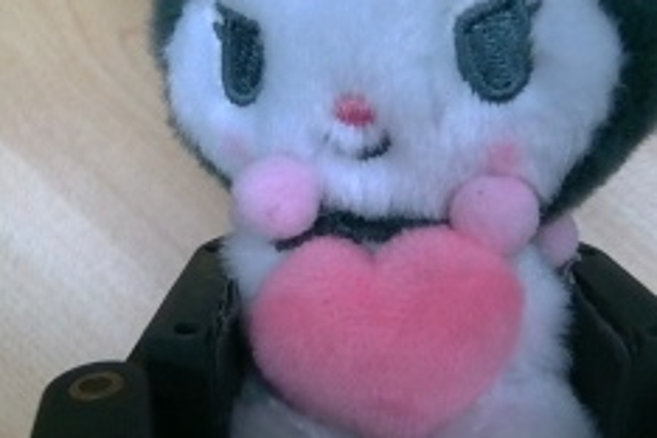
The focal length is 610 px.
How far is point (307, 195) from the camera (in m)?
0.08
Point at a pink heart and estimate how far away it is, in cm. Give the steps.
Location: (383, 327)
Endpoints: (276, 270), (492, 378)
Span in the image = √((492 − 276)² + (378 − 270)²) = 241 px
Physical span ≈ 3.1 cm
Depth = focal length × physical span / span in the image = 610 × 3.1 / 241 = 7.8 cm
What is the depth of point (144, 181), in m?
0.17
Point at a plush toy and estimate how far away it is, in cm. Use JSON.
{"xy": [425, 68], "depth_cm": 7.3}
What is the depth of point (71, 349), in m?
0.17
